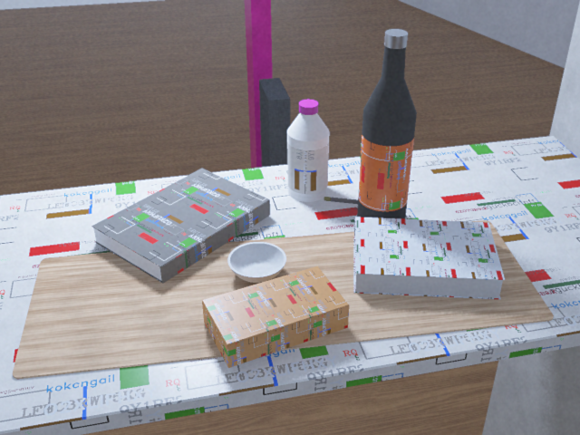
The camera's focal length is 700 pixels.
Compared with the spot at pixel (x=466, y=275), the bottle at (x=307, y=154) is farther from the lens by 171 millimetres.
In the depth comparison of the box at (x=275, y=315) and the spot at pixel (x=291, y=159), the closer one is the box at (x=275, y=315).
The depth at the spot at pixel (x=201, y=361) is 853 millimetres.
The distance between the lens and the book at (x=426, y=258) is 958 millimetres.
Given the spot at pixel (x=250, y=226) and the spot at pixel (x=364, y=381), the farther one from the lens is the spot at pixel (x=250, y=226).
The spot at pixel (x=188, y=224) appears at a camera distance of 1040 millimetres.
The image puts the spot at pixel (x=381, y=234) at a depth of 1007 millimetres.
The segment joining the bottle at (x=307, y=154) and the box at (x=275, y=315) has a length of 330 millimetres.
